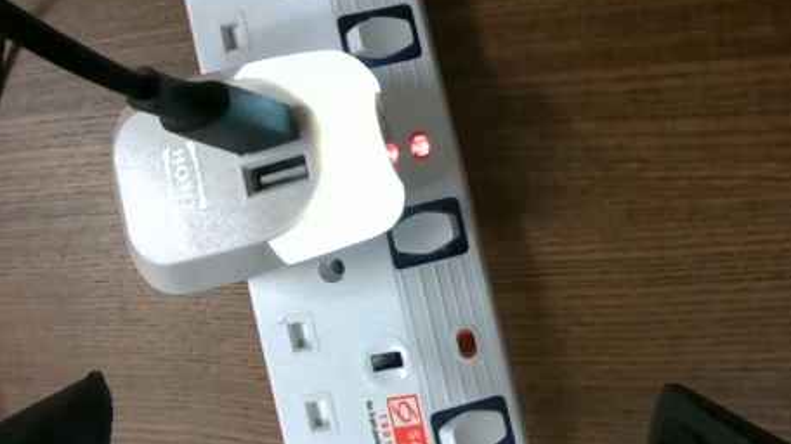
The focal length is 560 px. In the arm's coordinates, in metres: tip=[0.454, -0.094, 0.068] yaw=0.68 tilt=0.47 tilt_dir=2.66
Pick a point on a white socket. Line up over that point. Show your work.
White socket: at (359, 398)
Spot straight below the gripper: (423, 337)
Error right in the image ≈ -0.017 m
Error up in the image ≈ -0.017 m
Image right, in the arm's axes = (cos(yaw), sin(yaw)) = (cos(0.68), sin(0.68)) = (0.778, 0.629)
Image up, in the arm's axes = (-sin(yaw), cos(yaw)) = (-0.629, 0.778)
Move = error right · image right + error up · image up = -0.017 · (0.778, 0.629) + (-0.017) · (-0.629, 0.778) = (-0.003, -0.024) m
Goal = tip + move = (0.454, -0.094) + (-0.003, -0.024) = (0.451, -0.118) m
Length of the move = √((-0.003)² + (-0.024)²) = 0.024 m
Lined up before the move (within 0.02 m)? 0.024 ≥ 0.02, so no
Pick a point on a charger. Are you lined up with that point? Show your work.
Charger: at (240, 179)
Spot straight below the gripper: (423, 337)
Error right in the image ≈ -0.036 m
Error up in the image ≈ 0.040 m
Image right, in the arm's axes = (cos(yaw), sin(yaw)) = (cos(0.68), sin(0.68)) = (0.778, 0.629)
Image up, in the arm's axes = (-sin(yaw), cos(yaw)) = (-0.629, 0.778)
Move = error right · image right + error up · image up = -0.036 · (0.778, 0.629) + 0.040 · (-0.629, 0.778) = (-0.053, 0.008) m
Goal = tip + move = (0.454, -0.094) + (-0.053, 0.008) = (0.401, -0.086) m
Length of the move = √((-0.053)² + 0.008²) = 0.054 m
Lined up (within 0.02 m)? 0.054 ≥ 0.02, so no
